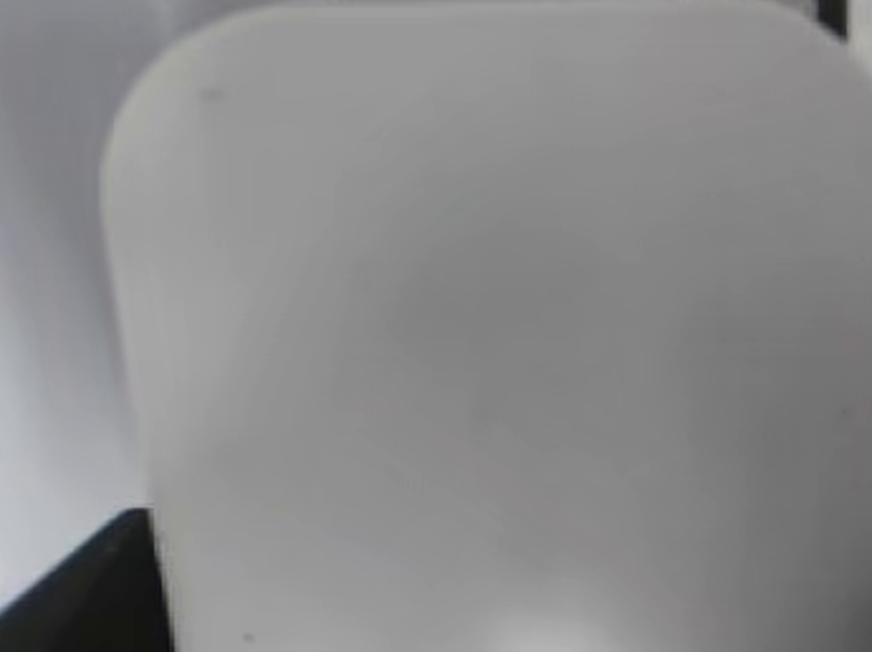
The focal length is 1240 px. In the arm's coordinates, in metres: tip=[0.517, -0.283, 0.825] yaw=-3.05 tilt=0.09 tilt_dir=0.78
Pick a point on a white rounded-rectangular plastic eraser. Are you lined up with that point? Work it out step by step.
White rounded-rectangular plastic eraser: at (506, 496)
Spot straight below the gripper: (511, 583)
Offset right in the picture ≈ 0.000 m
Offset up in the picture ≈ 0.020 m
Picture right, in the arm's axes = (cos(yaw), sin(yaw)) = (cos(-3.05), sin(-3.05)) = (-0.996, -0.091)
Picture up, in the arm's axes = (-sin(yaw), cos(yaw)) = (0.091, -0.996)
Move = offset right · picture right + offset up · picture up = 0.000 · (-0.996, -0.091) + 0.020 · (0.091, -0.996) = (0.002, -0.020) m
Target = tip + move = (0.517, -0.283) + (0.002, -0.020) = (0.519, -0.303) m
Length of the move = √(0.002² + (-0.020)²) = 0.02010 m
Lined up (within 0.02 m)? 0.02010 ≥ 0.02, so no
